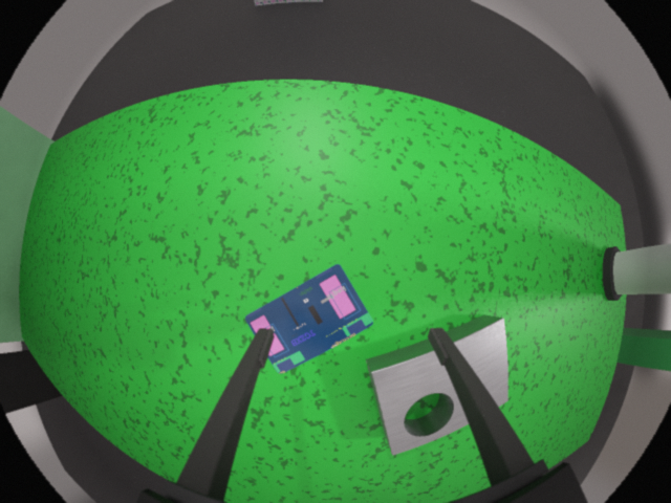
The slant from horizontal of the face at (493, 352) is 0 degrees.
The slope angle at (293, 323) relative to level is 0 degrees.
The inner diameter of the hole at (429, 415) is 4.2 centimeters.
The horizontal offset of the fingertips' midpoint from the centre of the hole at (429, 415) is 9.9 centimeters.
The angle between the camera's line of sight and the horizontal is 82 degrees.
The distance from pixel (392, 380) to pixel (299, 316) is 8.2 centimeters.
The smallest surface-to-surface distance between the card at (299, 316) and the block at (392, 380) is 2.2 centimeters.
